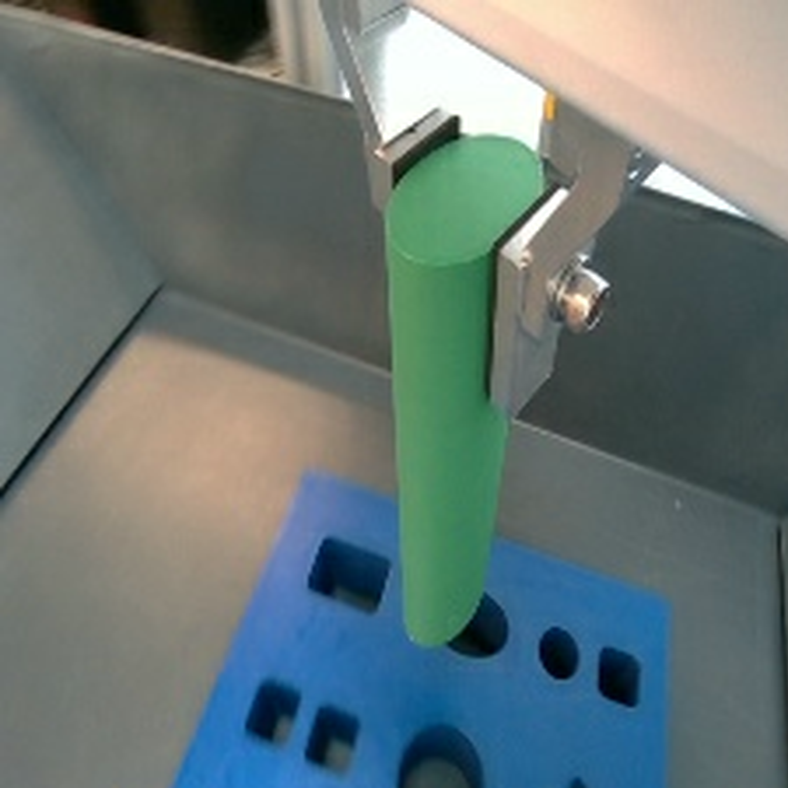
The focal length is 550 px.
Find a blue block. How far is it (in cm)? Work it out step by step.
Pixel: (320, 730)
Opposite edges: (218, 684), (667, 684)
Span in the image = 667 - 218 = 449 px
True span: about 23.8 cm
Depth = focal length * true span / span in the image = 550 * 23.8 / 449 = 29.2 cm
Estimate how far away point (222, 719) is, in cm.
27.4
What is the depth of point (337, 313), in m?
0.446
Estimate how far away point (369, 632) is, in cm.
30.0
